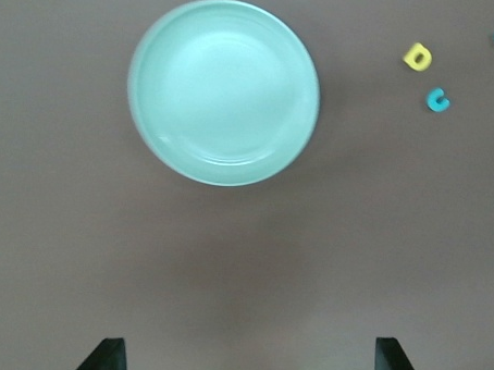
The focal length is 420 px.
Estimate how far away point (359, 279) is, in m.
0.57
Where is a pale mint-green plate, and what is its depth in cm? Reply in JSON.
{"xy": [223, 84], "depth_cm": 46.0}
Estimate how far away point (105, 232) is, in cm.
52.5
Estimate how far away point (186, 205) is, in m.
0.52
